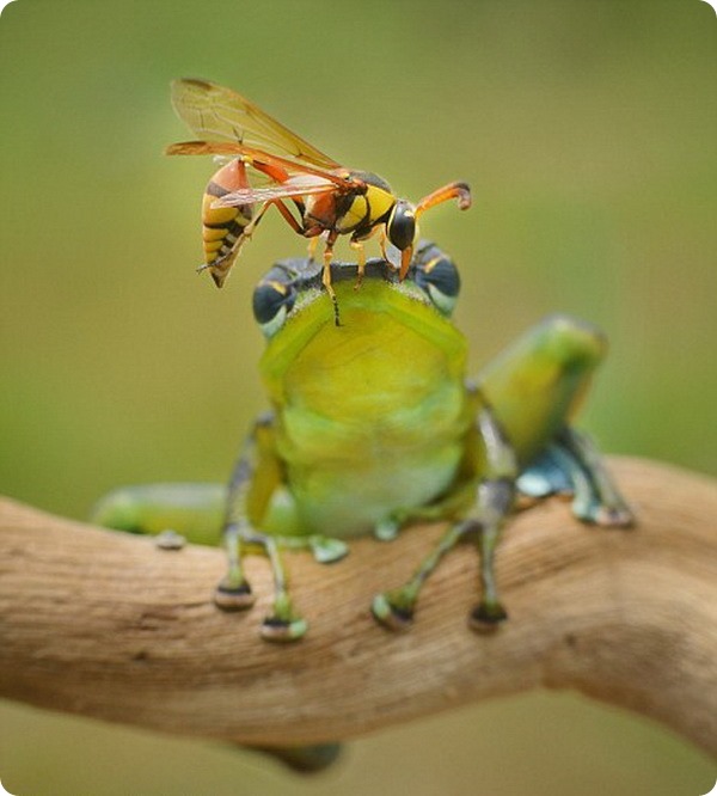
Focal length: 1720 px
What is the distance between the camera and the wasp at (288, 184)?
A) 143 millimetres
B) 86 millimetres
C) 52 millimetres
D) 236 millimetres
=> A)
